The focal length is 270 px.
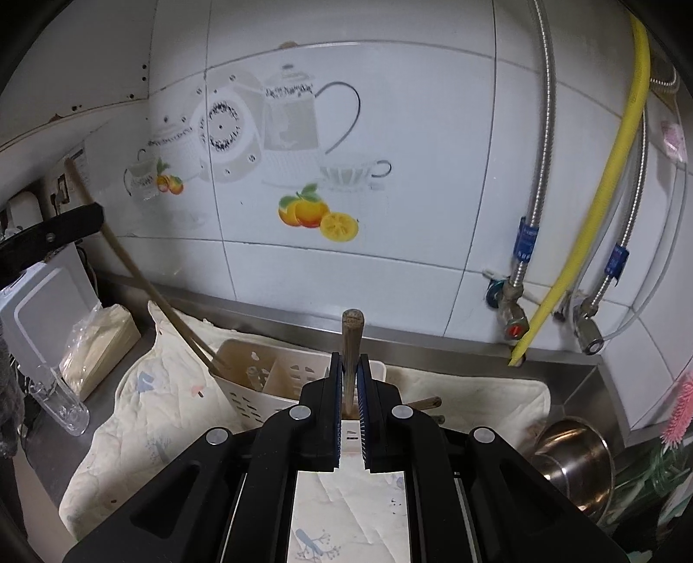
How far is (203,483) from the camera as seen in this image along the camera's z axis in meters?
0.048

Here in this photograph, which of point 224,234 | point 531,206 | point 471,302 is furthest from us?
point 224,234

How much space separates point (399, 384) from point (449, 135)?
0.335 meters

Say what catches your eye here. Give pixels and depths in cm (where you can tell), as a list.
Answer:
- clear glass (60, 398)
- pink brush (680, 411)
- steel pot (576, 459)
- pale quilted cloth (143, 411): 33.6 cm

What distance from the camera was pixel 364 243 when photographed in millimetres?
312

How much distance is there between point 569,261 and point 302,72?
0.366 metres

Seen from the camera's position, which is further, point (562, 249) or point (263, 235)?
point (263, 235)

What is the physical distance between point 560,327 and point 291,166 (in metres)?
0.431

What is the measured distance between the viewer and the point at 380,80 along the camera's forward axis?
19.8 centimetres

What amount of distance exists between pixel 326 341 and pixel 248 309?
5.30 inches

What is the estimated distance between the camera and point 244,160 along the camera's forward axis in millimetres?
279

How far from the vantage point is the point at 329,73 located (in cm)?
20.2

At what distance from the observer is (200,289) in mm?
430

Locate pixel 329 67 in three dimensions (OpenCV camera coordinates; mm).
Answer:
(-16, -231, 198)

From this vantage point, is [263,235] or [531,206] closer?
[531,206]

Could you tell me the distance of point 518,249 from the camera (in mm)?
234

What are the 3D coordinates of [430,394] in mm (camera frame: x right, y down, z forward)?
(129, 151, 371)

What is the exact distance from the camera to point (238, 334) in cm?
40.0
